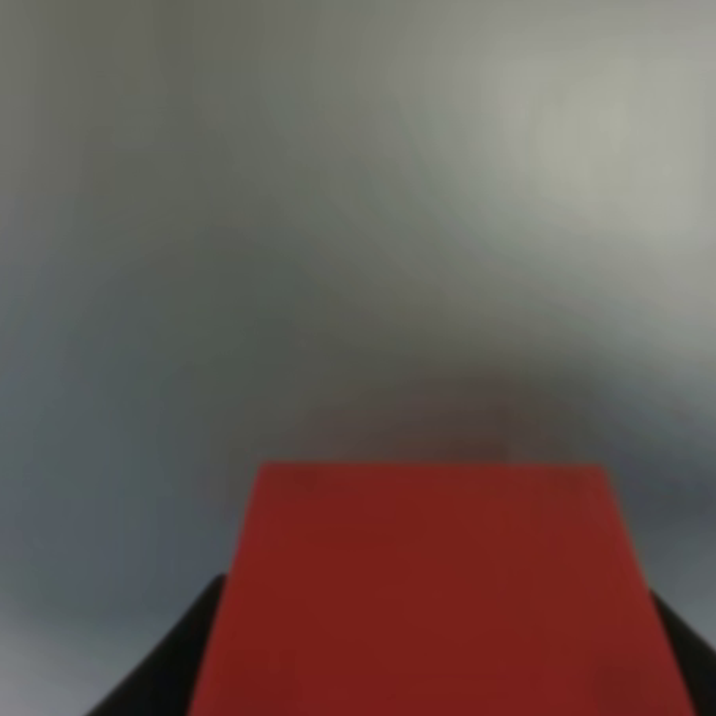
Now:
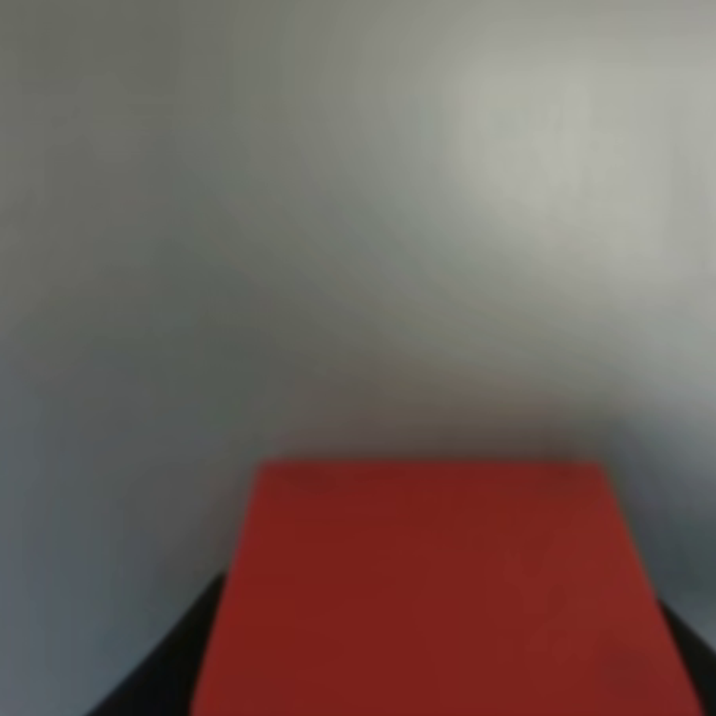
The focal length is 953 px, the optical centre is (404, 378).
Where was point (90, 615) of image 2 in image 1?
[176, 524]
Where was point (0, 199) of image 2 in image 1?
[117, 150]
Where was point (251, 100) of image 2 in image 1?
[336, 67]
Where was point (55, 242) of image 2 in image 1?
[162, 189]
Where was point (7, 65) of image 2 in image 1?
[128, 33]
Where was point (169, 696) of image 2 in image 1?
on the gripper
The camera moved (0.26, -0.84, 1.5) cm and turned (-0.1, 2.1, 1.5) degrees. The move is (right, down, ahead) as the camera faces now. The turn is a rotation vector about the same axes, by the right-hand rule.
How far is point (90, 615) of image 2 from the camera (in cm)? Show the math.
Match in image 1: (176, 524)
Lens distortion: small
Without the rotation = (176, 524) rotated by (0.1, -2.1, -1.5) degrees = (143, 530)
Shift in y = 530 - 615 = -85 px
Pixels from centre = 530 - 378 = 152 px
Depth = (focal length × move down - pixels from centre × move ahead) / shift = (953 × (-0.84) - 152 × 1.5) / (-85) = (-800.52 - 228) / (-85) = -1028.52 / (-85) = 12.1 cm
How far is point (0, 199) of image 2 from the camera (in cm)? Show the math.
Match in image 1: (117, 150)
Lens distortion: small
Without the rotation = (117, 150) rotated by (0.1, -2.1, -1.5) degrees = (72, 154)
Shift in x = 72 - 0 = 72 px
Pixels from centre = 72 - 404 = -332 px
Depth = (focal length × move right - pixels from centre × move ahead) / shift = (953 × 0.26 - (-332) × 1.5) / 72 = (247.78 - (-498)) / 72 = 745.78 / 72 = 10.4 cm
